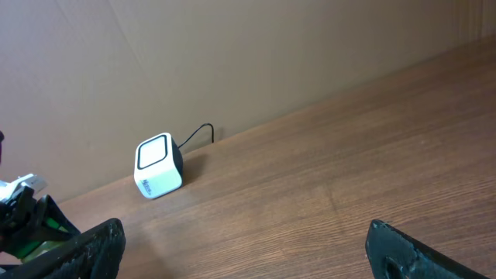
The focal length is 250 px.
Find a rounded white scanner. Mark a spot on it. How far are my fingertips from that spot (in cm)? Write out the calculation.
Where the fingertips would meet: pixel (245, 231), depth ≈ 9.5 cm
Rounded white scanner: pixel (159, 158), depth ≈ 52.0 cm
Forward = object depth − fingertip depth = 52.0 − 9.5 = 42.5 cm
Right of the fingertips ≈ -17.9 cm
Down from the fingertips ≈ 0.6 cm
Straight-line distance = √(forward² + right² + down²) = √(42.5² + (-17.9)² + 0.6²) = 46.1 cm
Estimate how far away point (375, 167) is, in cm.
35.1
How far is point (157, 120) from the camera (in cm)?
63.9
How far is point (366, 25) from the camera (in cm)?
54.9
